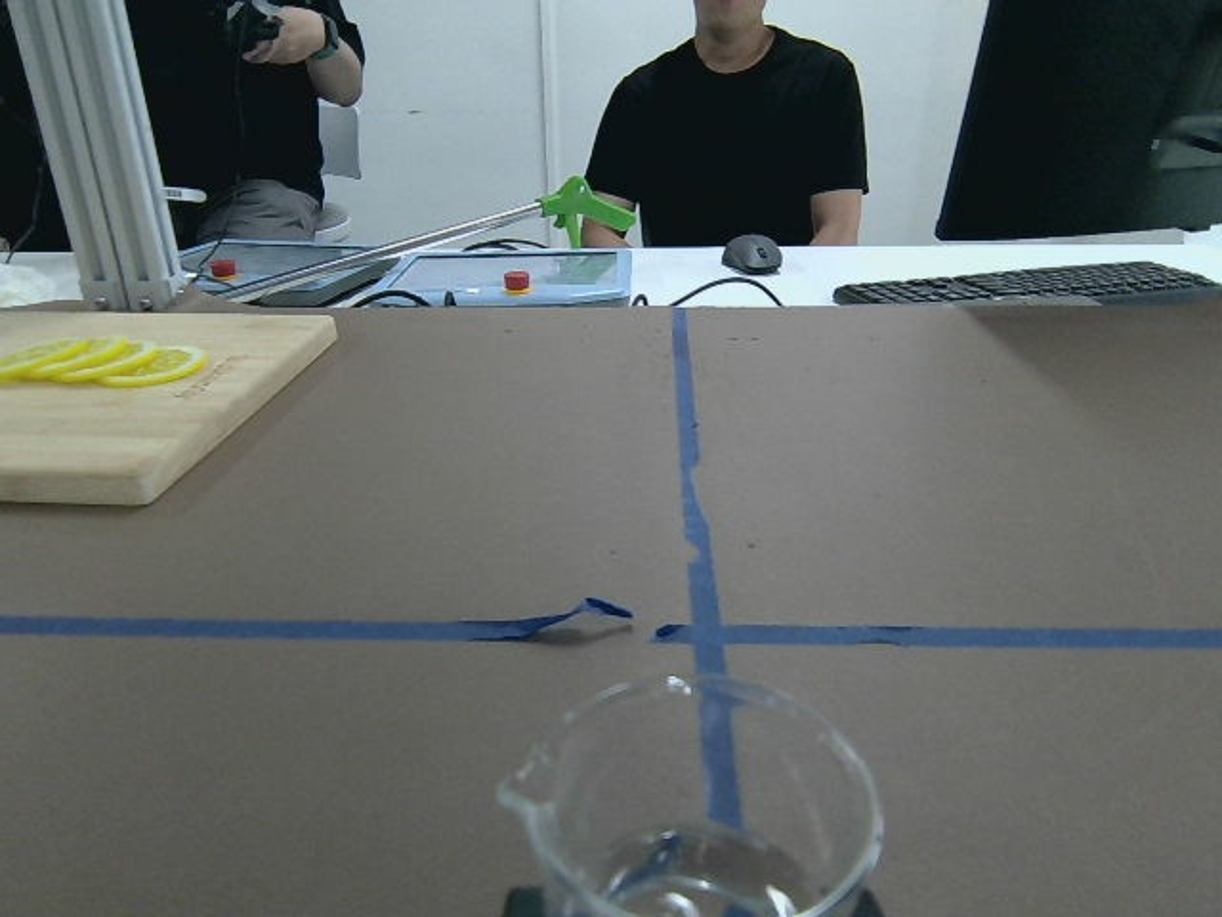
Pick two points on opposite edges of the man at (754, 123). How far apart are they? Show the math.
True span ≈ 46.0 cm
Edges: (602, 123), (862, 123)
Apparent span = 862 - 602 = 260 px
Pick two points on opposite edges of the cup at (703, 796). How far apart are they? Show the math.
True span ≈ 10.0 cm
Edges: (499, 796), (877, 796)
Apparent span = 877 - 499 = 378 px
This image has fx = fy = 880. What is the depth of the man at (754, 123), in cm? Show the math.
Distance = focal length · true span / apparent span = 880 · 46.0 / 260 = 155.7 cm
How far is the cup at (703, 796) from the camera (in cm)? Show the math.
Distance = focal length · true span / apparent span = 880 · 10.0 / 378 = 23.3 cm
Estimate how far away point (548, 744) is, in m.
0.25
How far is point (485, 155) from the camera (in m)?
2.44
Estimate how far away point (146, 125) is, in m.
0.61
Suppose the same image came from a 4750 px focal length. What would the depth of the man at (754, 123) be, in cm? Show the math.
Distance = focal length · true span / apparent span = 4750 · 46.0 / 260 = 840.4 cm
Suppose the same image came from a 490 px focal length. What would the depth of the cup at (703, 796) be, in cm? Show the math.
Distance = focal length · true span / apparent span = 490 · 10.0 / 378 = 13.0 cm
